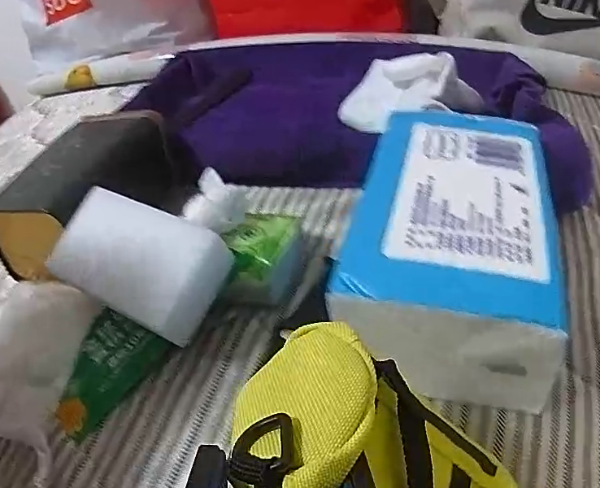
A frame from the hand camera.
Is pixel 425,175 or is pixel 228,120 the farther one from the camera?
pixel 228,120
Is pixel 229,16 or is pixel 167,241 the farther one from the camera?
pixel 229,16
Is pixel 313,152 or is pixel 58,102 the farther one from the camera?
pixel 58,102
